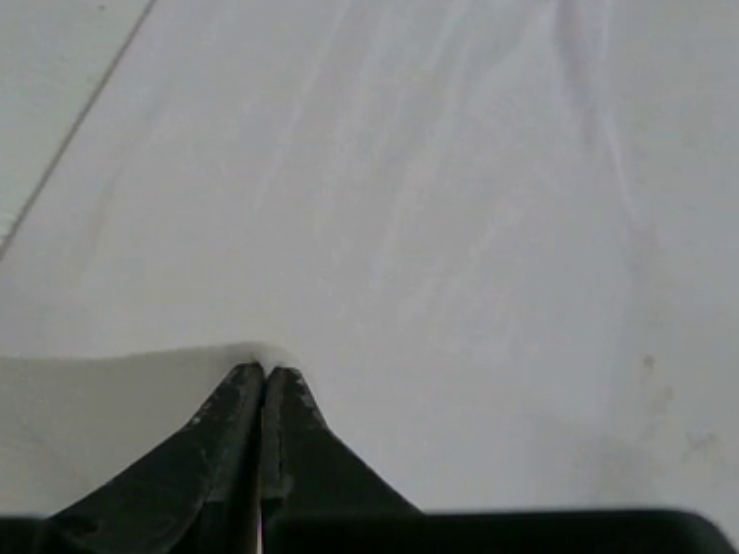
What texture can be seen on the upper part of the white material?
Faint creases and wrinkles
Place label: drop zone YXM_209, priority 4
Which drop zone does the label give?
YXM_209
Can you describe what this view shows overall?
A pale, whitish sheet of what looks like fabric lies across a light surface and fills most of the view. Two dark gripper fingers come in from the bottom edge, with their tips close together at an edge of the sheet.
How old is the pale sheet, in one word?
Unknown
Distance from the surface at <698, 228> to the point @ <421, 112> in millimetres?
around 270 millimeters
